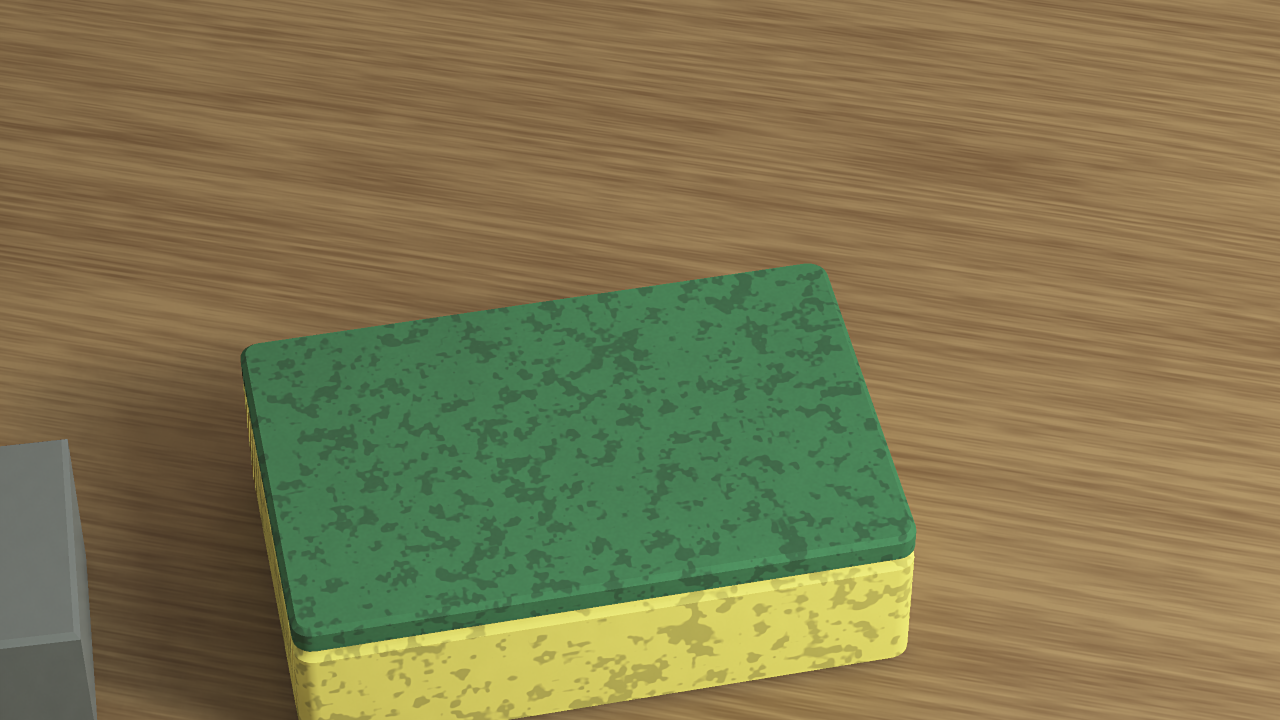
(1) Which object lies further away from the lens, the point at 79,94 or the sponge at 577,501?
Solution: point at 79,94
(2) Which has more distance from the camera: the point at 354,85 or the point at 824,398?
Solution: point at 354,85
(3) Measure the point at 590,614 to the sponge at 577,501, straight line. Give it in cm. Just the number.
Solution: 2.1
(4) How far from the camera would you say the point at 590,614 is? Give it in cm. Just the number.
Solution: 64.8
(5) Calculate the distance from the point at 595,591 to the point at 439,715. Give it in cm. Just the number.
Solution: 3.9
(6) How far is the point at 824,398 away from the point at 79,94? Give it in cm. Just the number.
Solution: 19.7
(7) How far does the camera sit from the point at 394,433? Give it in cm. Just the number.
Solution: 66.8
